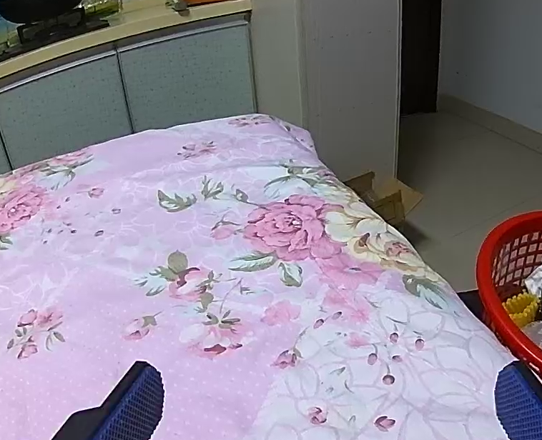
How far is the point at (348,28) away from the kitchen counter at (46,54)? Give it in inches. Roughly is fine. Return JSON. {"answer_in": 30}
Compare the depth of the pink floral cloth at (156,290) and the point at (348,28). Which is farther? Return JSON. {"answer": "point at (348,28)"}
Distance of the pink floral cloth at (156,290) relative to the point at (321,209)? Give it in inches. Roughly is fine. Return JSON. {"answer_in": 5}
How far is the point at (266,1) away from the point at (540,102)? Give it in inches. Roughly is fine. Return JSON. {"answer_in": 60}
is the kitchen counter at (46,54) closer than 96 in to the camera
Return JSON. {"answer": true}
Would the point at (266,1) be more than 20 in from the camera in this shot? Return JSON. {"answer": true}
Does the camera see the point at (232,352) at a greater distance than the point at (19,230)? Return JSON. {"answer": false}
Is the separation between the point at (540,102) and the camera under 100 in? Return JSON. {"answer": true}
